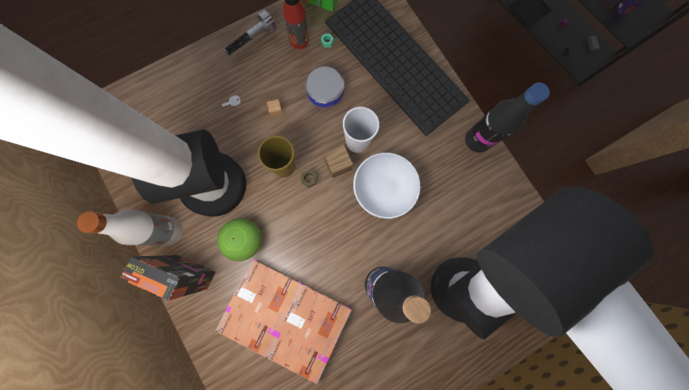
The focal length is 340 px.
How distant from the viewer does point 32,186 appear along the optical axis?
0.609 m

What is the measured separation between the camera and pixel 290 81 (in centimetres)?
76.5

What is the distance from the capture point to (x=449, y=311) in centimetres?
65.7

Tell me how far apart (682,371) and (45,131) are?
0.585 metres

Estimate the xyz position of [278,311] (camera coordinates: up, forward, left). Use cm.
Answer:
(-22.7, 65.5, 12.9)

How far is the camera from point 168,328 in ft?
2.511

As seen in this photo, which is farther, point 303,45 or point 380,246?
point 303,45

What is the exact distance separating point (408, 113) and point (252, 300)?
51.1 cm

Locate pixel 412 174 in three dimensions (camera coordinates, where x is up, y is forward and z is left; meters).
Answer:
(0.043, 0.704, -0.142)

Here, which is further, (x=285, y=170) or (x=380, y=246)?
(x=380, y=246)

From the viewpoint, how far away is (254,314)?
25.72 inches

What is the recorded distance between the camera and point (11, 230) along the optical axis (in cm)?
52.0

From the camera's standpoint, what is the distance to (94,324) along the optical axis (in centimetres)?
57.2

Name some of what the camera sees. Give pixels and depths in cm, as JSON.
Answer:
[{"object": "nut", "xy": [305, 175], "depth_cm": 71.5}, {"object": "book", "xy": [284, 320], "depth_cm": 65.3}, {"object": "cup", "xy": [277, 156], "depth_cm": 71.5}]

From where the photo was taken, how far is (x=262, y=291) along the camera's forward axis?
66.1cm

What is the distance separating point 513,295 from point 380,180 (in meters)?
0.432

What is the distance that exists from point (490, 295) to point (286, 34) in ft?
2.274

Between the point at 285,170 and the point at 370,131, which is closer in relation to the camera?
the point at 285,170
